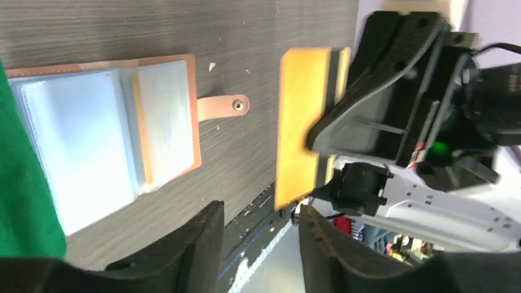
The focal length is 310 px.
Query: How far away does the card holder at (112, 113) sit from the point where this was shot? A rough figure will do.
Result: 8 in
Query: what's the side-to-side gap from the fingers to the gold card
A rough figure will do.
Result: right 1 in
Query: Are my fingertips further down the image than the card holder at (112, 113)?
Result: yes
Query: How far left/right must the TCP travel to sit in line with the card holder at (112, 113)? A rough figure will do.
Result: left 4 in
